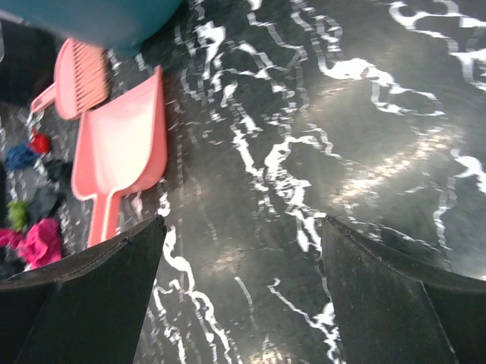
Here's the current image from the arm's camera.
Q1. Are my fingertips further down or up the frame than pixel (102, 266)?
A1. Up.

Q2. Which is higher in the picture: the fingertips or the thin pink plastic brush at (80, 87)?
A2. The thin pink plastic brush at (80, 87).

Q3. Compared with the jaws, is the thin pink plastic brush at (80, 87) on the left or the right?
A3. Left.

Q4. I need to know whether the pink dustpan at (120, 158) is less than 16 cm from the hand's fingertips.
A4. No.

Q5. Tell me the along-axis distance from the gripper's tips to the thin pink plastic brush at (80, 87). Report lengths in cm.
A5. Around 27 cm.

